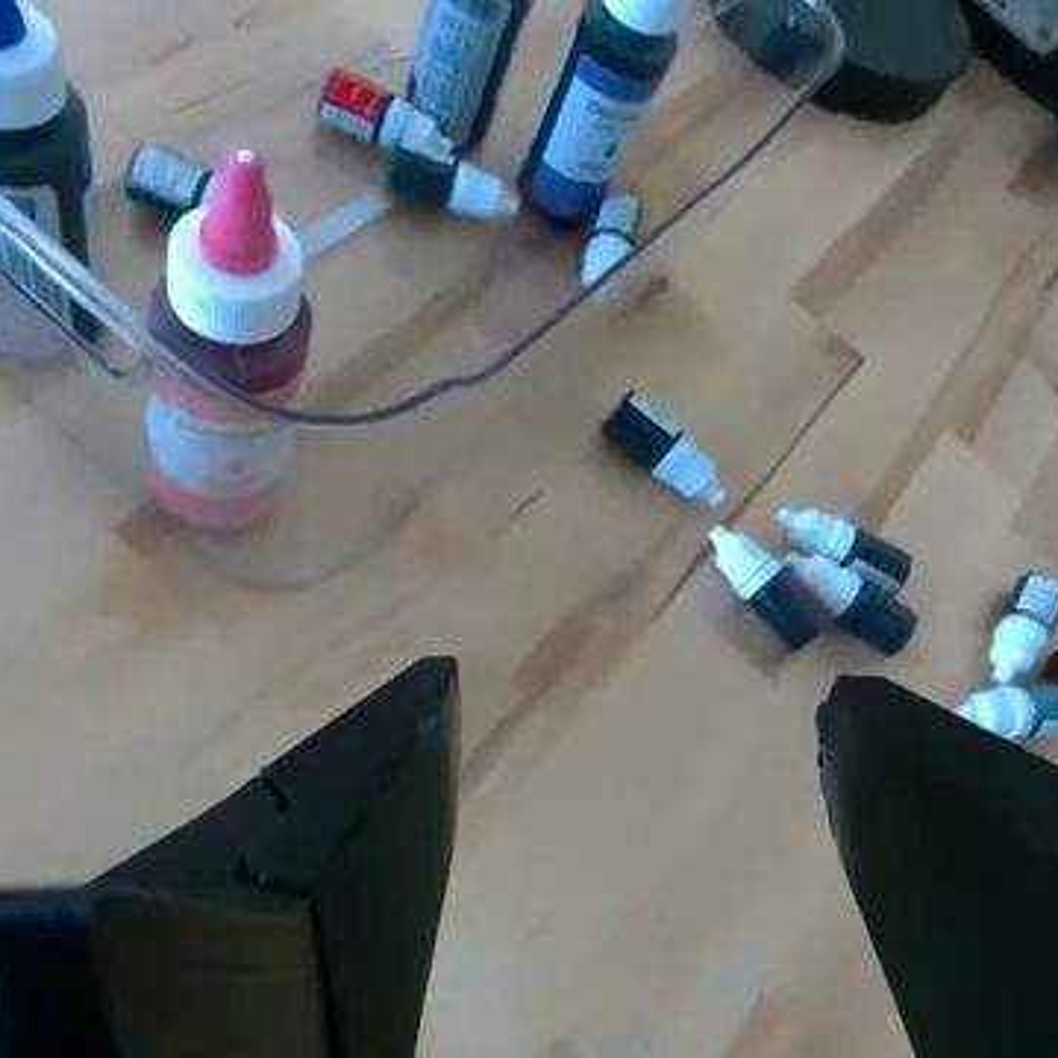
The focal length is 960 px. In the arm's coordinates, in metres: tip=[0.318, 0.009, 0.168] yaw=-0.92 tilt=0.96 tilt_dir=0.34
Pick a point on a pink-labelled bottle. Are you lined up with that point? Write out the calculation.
Pink-labelled bottle: pixel (233, 318)
Going straight down, the gripper lands at: (351, 926)
Error right in the picture: about -0.056 m
Error up in the picture: about 0.099 m
Picture right, in the arm's axes = (cos(yaw), sin(yaw)) = (cos(-0.92), sin(-0.92)) = (0.606, -0.796)
Picture up, in the arm's axes = (-sin(yaw), cos(yaw)) = (0.796, 0.606)
Move = error right * picture right + error up * picture up = -0.056 * (0.606, -0.796) + 0.099 * (0.796, 0.606) = (0.045, 0.105) m
Goal = tip + move = (0.318, 0.009) + (0.045, 0.105) = (0.363, 0.114) m
Distance to move = sqrt(0.045^2 + 0.105^2) = 0.114 m
Lined up (within 0.02 m)? 0.114 >= 0.02, so no
